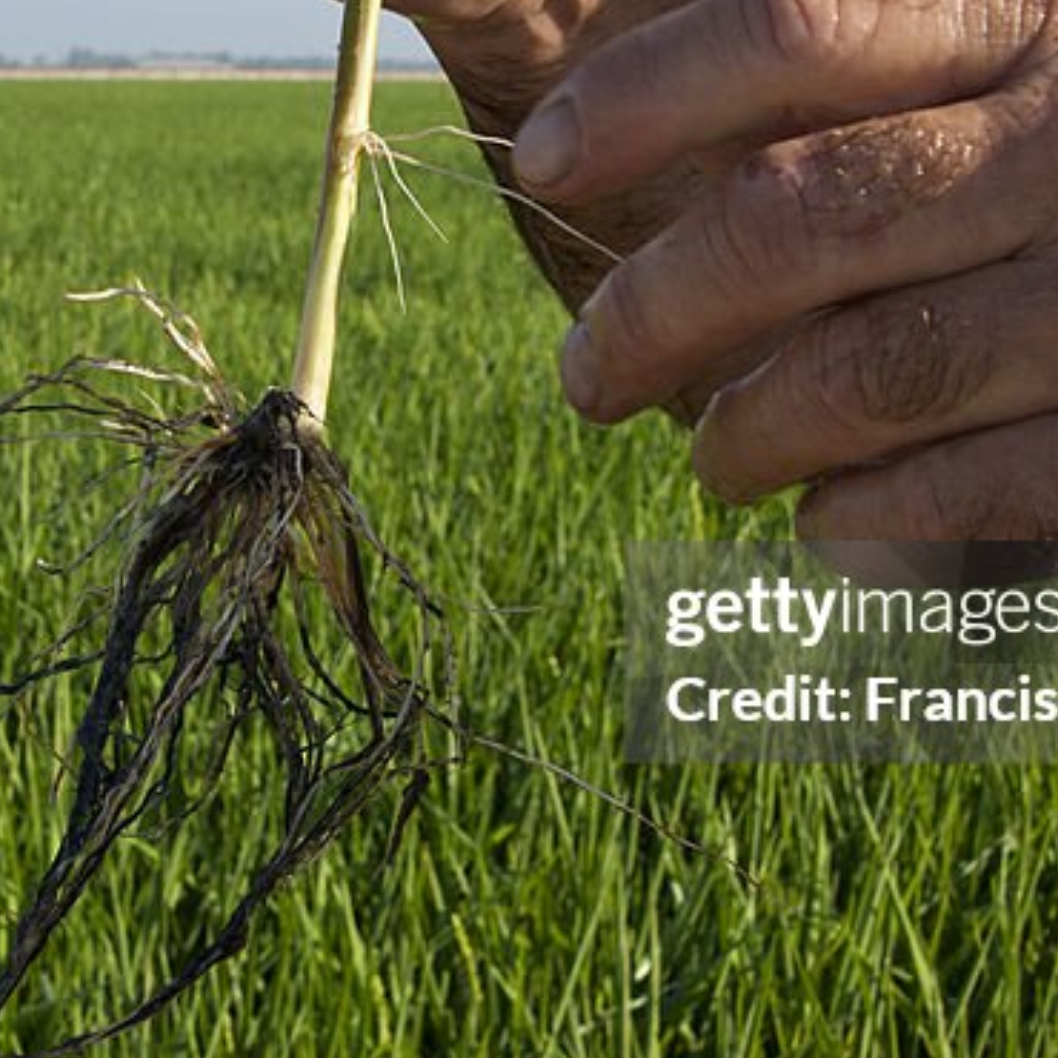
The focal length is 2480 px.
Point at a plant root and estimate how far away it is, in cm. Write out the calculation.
Pixel: (210, 659)
Endpoints: (110, 1039), (281, 390)
Span in pixels = sqrt((281 - 110)^2 + (1039 - 390)^2) = 671 px
Physical span ≈ 11.0 cm
Distance = focal length * physical span / span in pixels = 2480 * 11.0 / 671 = 40.7 cm
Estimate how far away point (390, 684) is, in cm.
41.1
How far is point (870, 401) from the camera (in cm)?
31.3
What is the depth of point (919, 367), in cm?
31.0
